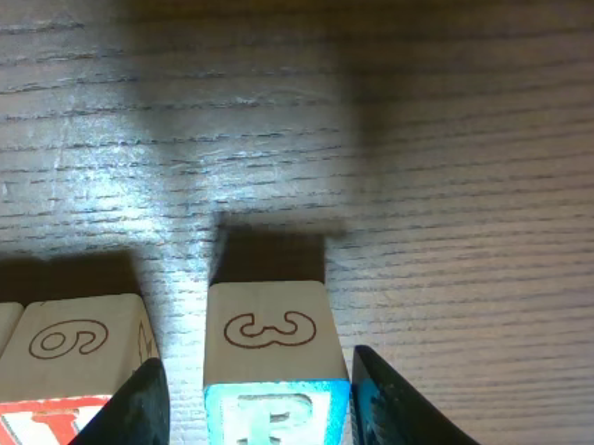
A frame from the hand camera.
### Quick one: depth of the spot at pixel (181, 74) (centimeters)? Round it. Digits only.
8

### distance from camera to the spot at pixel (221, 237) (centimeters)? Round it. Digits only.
10

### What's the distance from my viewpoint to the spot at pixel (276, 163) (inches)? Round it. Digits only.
4

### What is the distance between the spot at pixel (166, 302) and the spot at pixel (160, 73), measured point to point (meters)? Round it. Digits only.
0.06

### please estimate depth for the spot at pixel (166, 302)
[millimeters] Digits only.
114

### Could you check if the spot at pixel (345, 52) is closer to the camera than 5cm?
no

